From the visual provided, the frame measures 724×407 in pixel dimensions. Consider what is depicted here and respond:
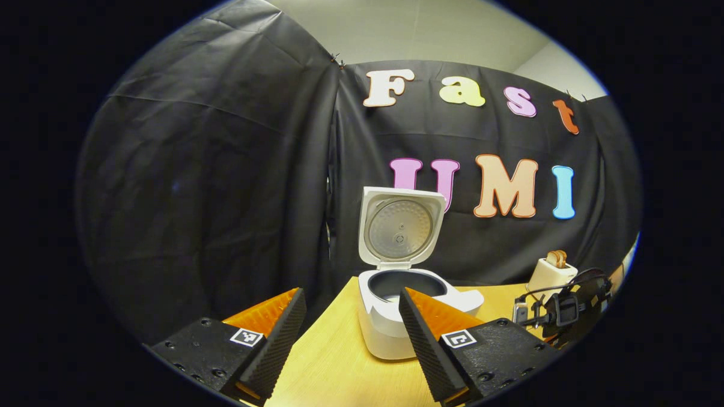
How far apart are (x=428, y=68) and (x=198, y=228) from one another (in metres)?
1.253

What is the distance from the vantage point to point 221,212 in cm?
38.4

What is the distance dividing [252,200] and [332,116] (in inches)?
24.30

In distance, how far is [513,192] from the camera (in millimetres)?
677

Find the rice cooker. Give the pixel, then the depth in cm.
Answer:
[386,329], 25.2 cm

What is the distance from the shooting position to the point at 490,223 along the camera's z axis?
28.54 inches

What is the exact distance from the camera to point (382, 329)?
0.844ft

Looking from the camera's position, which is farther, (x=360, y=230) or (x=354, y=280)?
(x=354, y=280)

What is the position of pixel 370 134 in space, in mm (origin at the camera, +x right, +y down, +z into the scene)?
(43, -382, 884)

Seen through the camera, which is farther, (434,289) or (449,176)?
(449,176)

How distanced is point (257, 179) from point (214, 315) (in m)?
0.471

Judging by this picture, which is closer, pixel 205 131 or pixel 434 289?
pixel 205 131

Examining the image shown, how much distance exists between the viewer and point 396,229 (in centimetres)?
51.5

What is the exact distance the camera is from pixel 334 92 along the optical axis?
84.0cm

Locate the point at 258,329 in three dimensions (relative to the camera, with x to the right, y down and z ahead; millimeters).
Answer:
(-57, 79, 72)

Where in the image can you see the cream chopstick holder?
(549,274)

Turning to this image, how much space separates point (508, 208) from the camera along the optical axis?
68.9 cm

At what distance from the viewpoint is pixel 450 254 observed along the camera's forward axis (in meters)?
0.791

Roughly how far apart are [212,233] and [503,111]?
4.156ft
